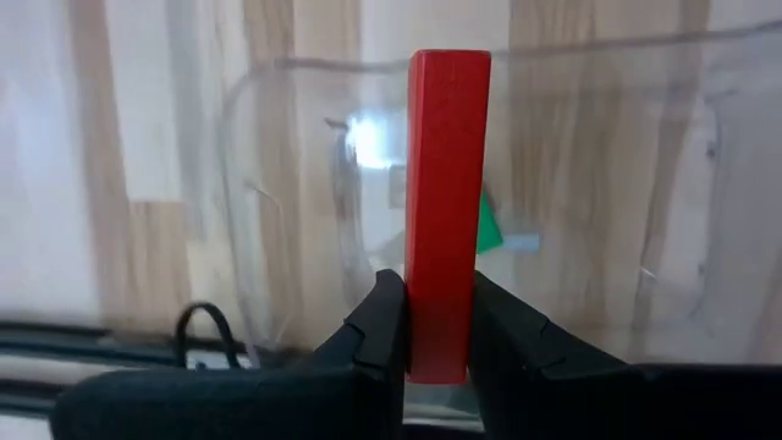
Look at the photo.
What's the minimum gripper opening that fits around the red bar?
0.015 m
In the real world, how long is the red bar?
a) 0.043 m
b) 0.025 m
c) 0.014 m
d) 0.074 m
d) 0.074 m
